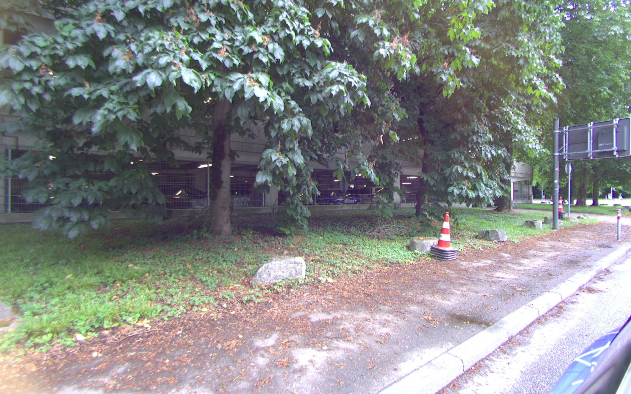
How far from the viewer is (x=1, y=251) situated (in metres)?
5.03

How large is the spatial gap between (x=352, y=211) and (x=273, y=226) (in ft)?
24.4

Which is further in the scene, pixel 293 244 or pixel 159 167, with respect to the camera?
pixel 159 167

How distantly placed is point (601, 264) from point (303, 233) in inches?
246

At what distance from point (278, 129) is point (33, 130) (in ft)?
9.64

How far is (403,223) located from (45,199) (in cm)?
925

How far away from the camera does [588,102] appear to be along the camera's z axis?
49.5 feet

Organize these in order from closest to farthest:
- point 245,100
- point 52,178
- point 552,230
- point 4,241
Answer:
point 245,100 → point 52,178 → point 4,241 → point 552,230

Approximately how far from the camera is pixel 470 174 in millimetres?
8479

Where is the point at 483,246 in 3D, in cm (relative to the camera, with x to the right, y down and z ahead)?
(416, 119, 842)

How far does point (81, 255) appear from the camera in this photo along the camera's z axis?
5.03 metres

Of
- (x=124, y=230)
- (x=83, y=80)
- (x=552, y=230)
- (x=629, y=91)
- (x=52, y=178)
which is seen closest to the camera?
(x=83, y=80)

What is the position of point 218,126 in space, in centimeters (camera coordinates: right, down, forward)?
(-201, -140, 695)

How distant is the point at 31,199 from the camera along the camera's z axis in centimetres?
418

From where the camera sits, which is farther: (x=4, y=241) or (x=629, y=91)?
(x=629, y=91)

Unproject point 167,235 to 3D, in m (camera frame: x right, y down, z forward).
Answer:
(-2.96, 0.75, 6.76)

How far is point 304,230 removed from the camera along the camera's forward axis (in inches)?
345

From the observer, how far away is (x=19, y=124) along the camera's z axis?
13.0ft

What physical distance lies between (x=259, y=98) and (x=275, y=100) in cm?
28

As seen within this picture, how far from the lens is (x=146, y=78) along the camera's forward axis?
2.70 meters

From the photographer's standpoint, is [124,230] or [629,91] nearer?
[124,230]

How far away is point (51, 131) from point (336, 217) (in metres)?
9.03

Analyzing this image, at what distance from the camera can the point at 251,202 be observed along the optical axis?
12714 millimetres
